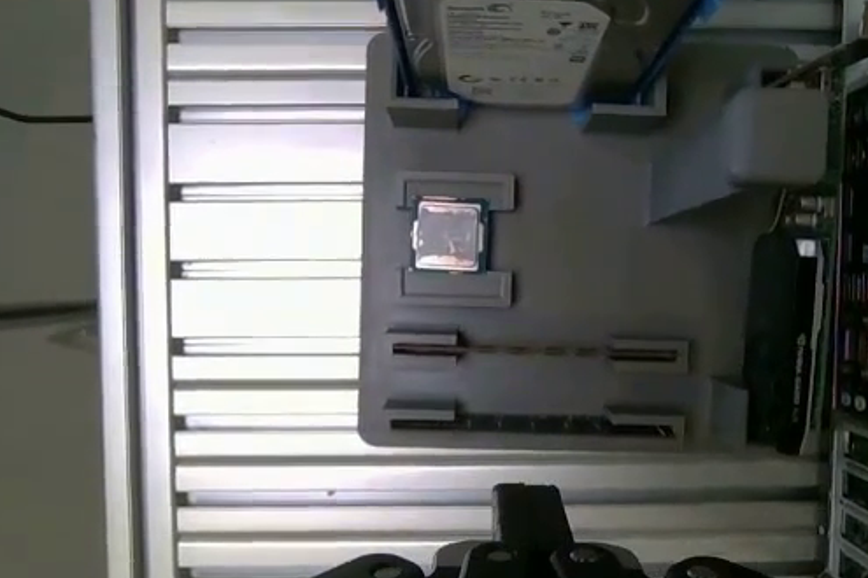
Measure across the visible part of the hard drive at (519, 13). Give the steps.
True size ≈ 9.7 cm
Edge pixels: (398, 13), (684, 13)
Apparent size = 684 - 398 = 286 px
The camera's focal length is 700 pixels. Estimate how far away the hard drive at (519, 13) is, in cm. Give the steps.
Depth = focal length · true size / apparent size = 700 · 9.7 / 286 = 23.7 cm
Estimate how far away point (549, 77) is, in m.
0.296
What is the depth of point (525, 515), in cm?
14.6
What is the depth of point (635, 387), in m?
0.348
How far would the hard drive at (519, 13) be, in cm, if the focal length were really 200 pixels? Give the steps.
Depth = focal length · true size / apparent size = 200 · 9.7 / 286 = 6.8 cm
